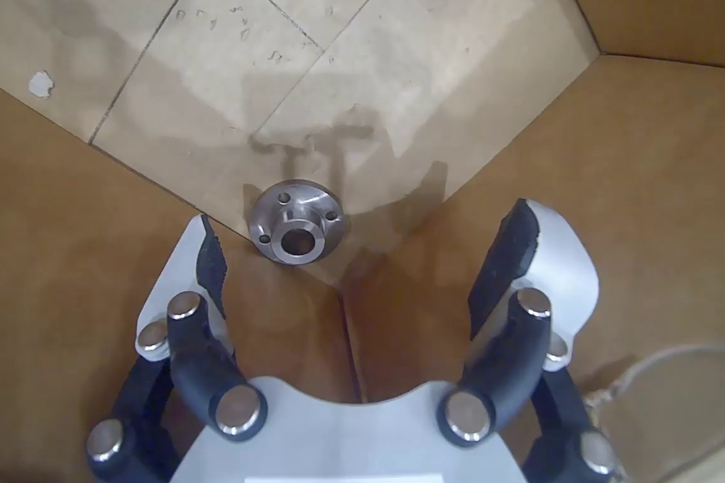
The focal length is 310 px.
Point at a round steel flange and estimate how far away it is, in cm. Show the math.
Position in the image: (296, 224)
Opposite edges: (259, 249), (333, 195)
Span in pixels = √((333 − 259)² + (249 − 195)²) = 92 px
Physical span ≈ 6.3 cm
Distance from the camera = focal length × physical span ÷ span in pixels = 310 × 6.3 ÷ 92 = 21.2 cm
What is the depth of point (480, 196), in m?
0.21
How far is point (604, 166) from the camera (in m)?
0.16
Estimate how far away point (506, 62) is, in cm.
18.9
